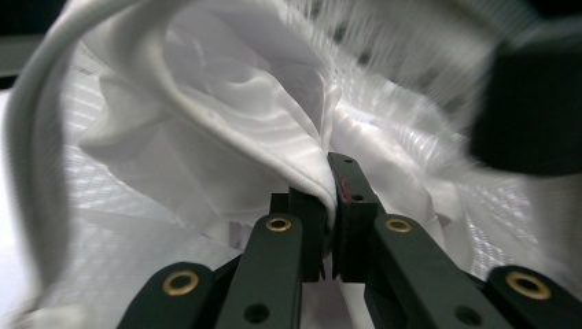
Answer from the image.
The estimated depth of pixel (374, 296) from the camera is 71 millimetres.
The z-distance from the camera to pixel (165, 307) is 49 millimetres.
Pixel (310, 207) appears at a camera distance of 78 millimetres.
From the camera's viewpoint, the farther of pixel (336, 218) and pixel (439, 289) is pixel (336, 218).
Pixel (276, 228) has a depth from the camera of 70 millimetres.
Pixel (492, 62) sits 50 millimetres from the camera.
